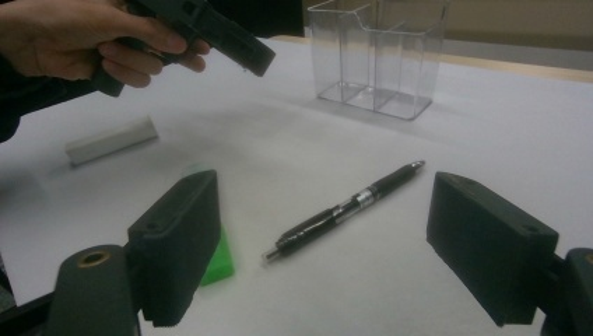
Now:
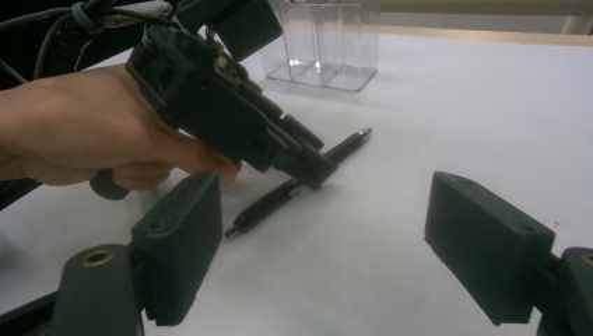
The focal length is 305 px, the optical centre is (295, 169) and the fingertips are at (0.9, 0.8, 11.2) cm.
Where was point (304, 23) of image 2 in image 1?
[362, 46]
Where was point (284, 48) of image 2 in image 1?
[339, 69]
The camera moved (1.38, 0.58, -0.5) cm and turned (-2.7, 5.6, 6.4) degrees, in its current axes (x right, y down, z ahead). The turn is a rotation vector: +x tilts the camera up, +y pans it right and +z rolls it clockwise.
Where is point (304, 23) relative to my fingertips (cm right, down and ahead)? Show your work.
Same point in image 1: (362, 46)
Lens distortion: small
Corrected for the turn = (362, 46) rotated by (2.7, -5.6, -6.4) degrees = (318, 26)
Parallax in x = 318 - 304 = 14 px
Pixels from centre = 318 - 295 = 23 px
Depth = (focal length · move right - pixels from centre · move ahead) / parallax = (305 · 1.38 - 23 · (-0.5)) / 14 = (420.9 - (-11.5)) / 14 = 432.4 / 14 = 30.9 cm
Right of the camera = (x - centre x) · depth / focal length = (304 - 295) · 30.9 / 305 = 0.9 cm
Down from the camera = (y - centre y) · depth / focal length = (23 - 169) · 30.9 / 305 = -14.8 cm
Offset = (right, down, depth) - fingertips = (0.9, -14.8, 30.9) - (0.9, 0.8, 11.2) = (0.0, -15.6, 19.7) cm
Between the fingers? no
